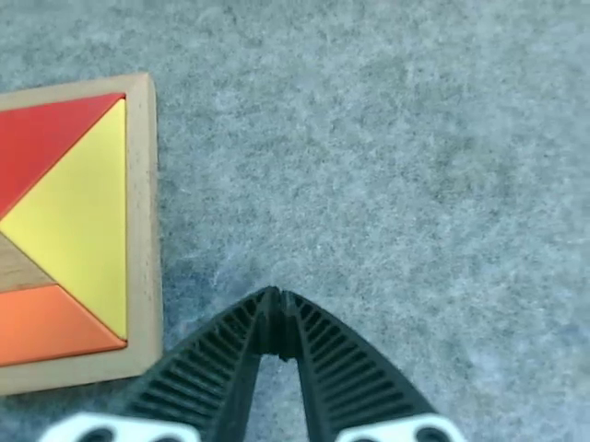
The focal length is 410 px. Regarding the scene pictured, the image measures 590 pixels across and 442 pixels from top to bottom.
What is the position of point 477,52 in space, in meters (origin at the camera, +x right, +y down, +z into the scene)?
(0.073, -0.072, 0.179)

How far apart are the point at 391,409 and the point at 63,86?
6.91 inches

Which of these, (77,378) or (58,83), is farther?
(58,83)

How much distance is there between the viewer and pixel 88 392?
0.469ft

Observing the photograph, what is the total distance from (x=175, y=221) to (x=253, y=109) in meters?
0.057

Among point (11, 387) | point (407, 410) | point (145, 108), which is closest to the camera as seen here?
point (407, 410)

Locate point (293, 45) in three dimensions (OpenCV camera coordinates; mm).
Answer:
(-6, -78, 185)

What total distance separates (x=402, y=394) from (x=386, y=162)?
10.0cm

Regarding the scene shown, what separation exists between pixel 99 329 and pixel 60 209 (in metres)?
0.048

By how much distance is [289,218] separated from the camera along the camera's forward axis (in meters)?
0.160

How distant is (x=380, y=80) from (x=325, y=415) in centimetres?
14.0

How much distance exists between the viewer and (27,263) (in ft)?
0.486

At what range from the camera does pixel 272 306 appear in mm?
117

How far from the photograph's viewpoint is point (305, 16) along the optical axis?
189mm

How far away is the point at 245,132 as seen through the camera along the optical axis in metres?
0.172

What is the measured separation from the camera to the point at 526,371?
0.140 meters

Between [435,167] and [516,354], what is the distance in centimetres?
7.3

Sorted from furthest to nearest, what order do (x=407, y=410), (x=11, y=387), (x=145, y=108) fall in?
(x=145, y=108) > (x=11, y=387) > (x=407, y=410)

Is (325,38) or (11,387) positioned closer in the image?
(11,387)

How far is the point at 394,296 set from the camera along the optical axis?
0.150m

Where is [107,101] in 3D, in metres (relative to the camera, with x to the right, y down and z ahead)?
(-0.080, -0.048, 0.169)

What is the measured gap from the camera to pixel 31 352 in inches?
5.47

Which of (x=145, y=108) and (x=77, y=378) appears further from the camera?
(x=145, y=108)
